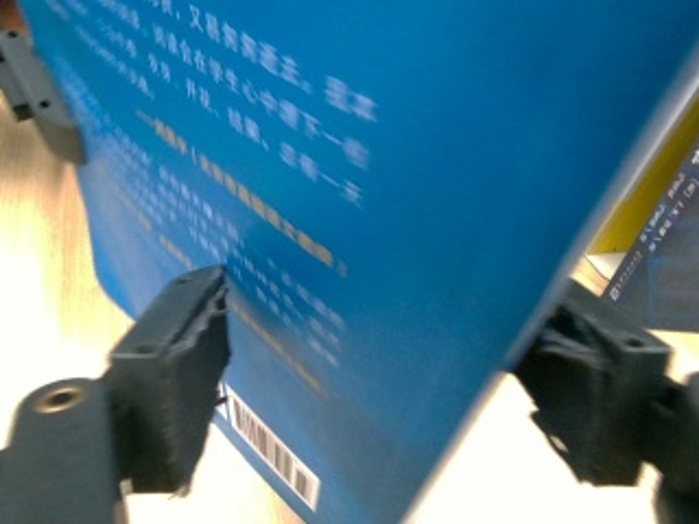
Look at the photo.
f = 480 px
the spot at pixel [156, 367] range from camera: 6.4 cm
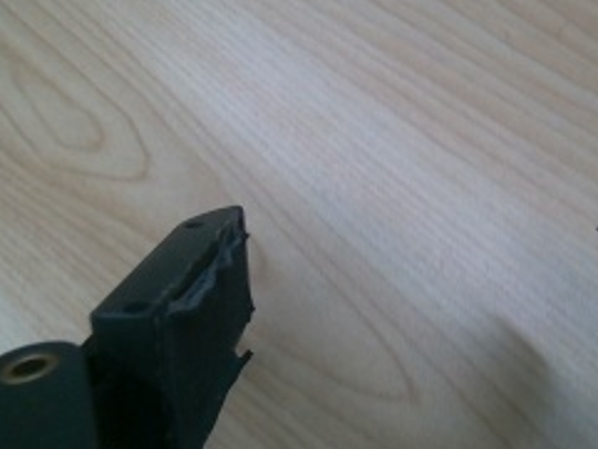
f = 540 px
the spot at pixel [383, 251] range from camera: 12.2 cm
